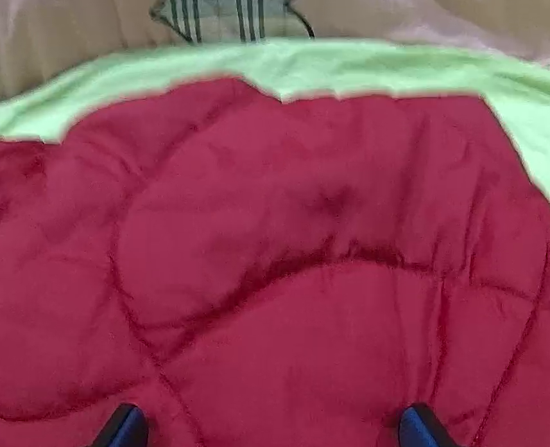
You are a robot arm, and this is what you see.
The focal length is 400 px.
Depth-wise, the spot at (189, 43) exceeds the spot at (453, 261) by 29.9 cm.
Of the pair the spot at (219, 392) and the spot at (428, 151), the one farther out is the spot at (428, 151).
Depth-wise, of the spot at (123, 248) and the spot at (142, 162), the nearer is the spot at (123, 248).
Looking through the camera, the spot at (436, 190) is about 15.5 cm away.
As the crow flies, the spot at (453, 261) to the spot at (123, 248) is 12.6 cm.
